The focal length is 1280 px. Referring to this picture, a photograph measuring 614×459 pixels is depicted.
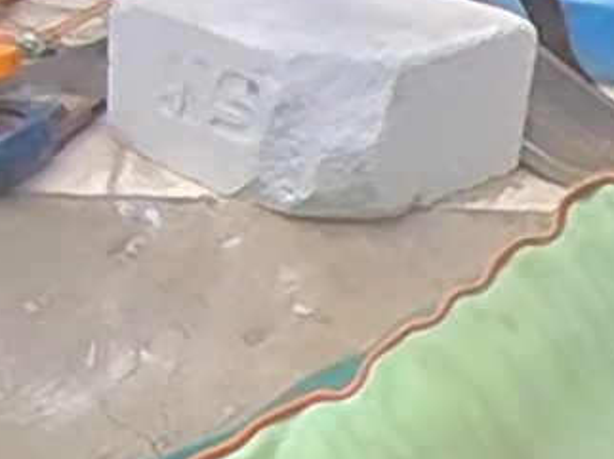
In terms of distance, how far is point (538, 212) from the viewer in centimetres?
75.7

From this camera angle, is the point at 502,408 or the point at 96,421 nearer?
the point at 502,408

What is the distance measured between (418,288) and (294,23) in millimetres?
167

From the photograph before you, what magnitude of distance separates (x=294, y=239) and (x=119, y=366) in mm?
134

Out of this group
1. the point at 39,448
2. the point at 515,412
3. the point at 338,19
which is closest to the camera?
the point at 515,412

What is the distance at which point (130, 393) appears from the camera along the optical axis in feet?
2.095

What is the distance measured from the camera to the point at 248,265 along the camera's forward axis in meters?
0.713

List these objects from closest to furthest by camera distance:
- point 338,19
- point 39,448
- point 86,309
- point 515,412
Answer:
1. point 515,412
2. point 39,448
3. point 86,309
4. point 338,19

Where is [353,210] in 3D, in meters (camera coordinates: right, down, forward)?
(0.026, -0.011, 0.720)

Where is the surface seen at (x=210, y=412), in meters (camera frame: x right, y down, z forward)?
(-0.048, 0.092, 0.639)

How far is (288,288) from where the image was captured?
0.700 metres

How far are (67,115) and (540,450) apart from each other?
0.531 meters

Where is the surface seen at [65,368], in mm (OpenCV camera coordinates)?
(-124, 72, 648)

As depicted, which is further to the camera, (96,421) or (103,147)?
(103,147)

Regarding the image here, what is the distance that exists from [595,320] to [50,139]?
51.1 cm

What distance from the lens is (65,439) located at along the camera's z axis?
618 millimetres

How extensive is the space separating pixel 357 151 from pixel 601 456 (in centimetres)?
39.7

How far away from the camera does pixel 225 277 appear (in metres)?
0.709

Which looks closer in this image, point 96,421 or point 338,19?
point 96,421

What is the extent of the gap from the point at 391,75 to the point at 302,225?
0.102 metres

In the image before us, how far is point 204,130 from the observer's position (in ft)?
2.451

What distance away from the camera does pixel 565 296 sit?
1.076 feet

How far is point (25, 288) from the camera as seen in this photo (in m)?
0.684
